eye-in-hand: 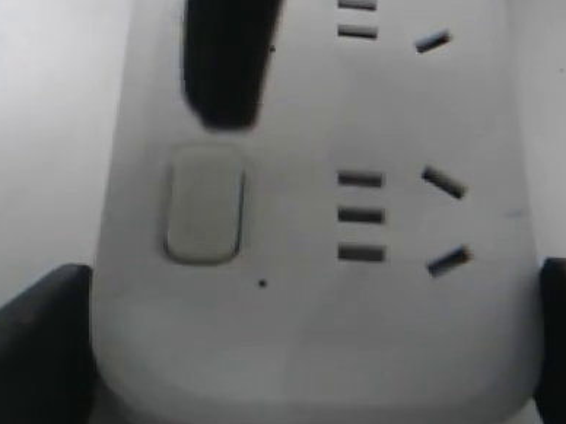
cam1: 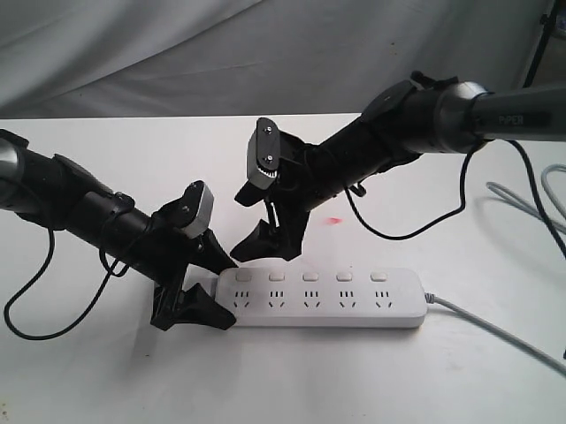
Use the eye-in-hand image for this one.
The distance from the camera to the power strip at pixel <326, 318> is 10.2 cm.
